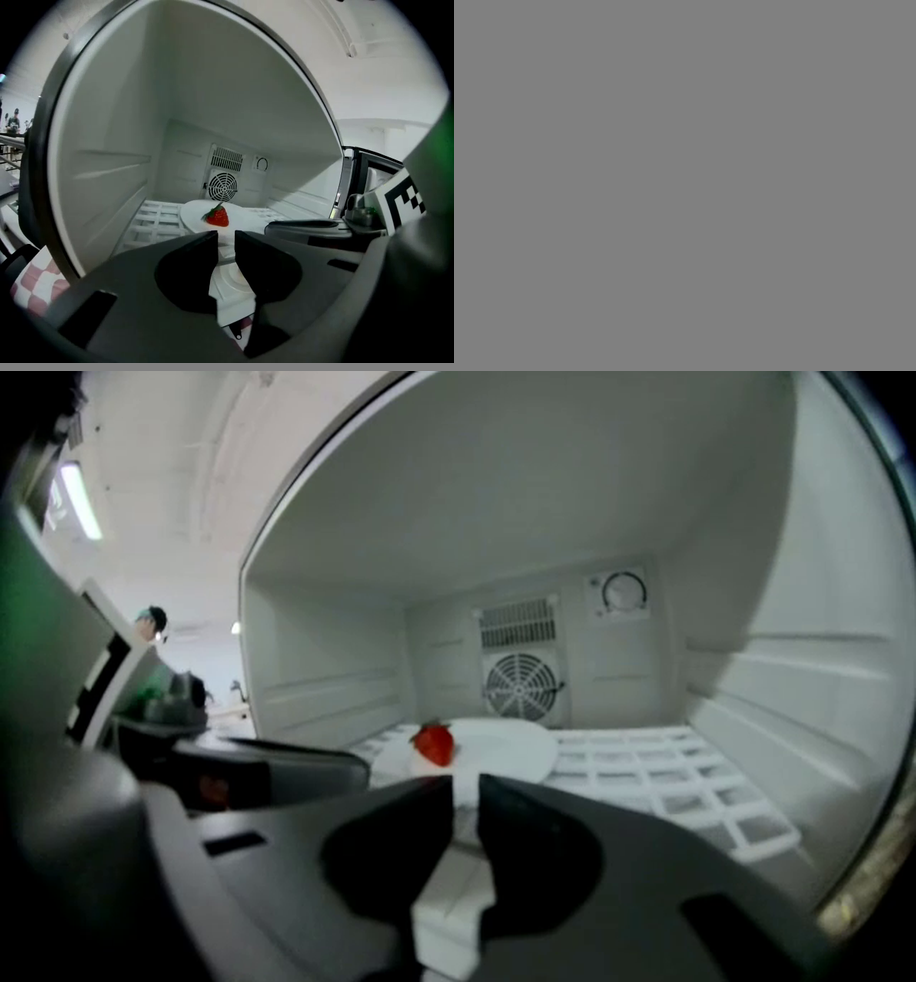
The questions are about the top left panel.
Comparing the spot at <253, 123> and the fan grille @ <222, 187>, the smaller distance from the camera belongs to the spot at <253, 123>.
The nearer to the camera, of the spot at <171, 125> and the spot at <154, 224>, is the spot at <154, 224>.
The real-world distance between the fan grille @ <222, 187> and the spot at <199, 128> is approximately 15.0 cm.
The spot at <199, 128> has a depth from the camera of 22.3 cm.
